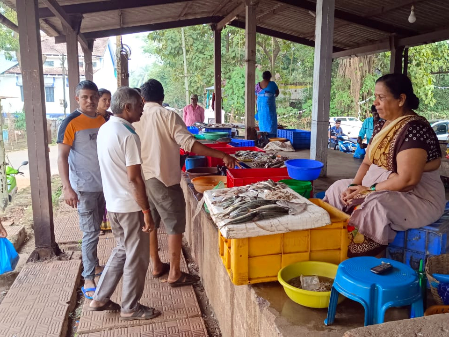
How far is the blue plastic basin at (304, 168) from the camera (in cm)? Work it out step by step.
Edge pixels: (284, 164), (323, 165)
Actual span across the line of sight ≈ 37.3 cm
Span in the image = √((323 − 284)² + (165 − 164)²) = 39 px
Focal length ≈ 370 px
Depth = focal length × actual span ÷ span in the image = 370 × 37.3 ÷ 39 = 353.9 cm
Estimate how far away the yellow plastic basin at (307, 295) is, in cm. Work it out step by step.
Edge pixels: (277, 275), (335, 275)
Actual span across the line of sight ≈ 34.0 cm
Span in the image = 335 − 277 = 58 px
Depth = focal length × actual span ÷ span in the image = 370 × 34.0 ÷ 58 = 216.9 cm
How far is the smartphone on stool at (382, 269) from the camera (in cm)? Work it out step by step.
Edge pixels: (373, 273), (390, 263)
Actual span across the line of sight ≈ 9.2 cm
Span in the image = √((390 − 373)² + (273 − 263)²) = 20 px
Depth = focal length × actual span ÷ span in the image = 370 × 9.2 ÷ 20 = 170.2 cm
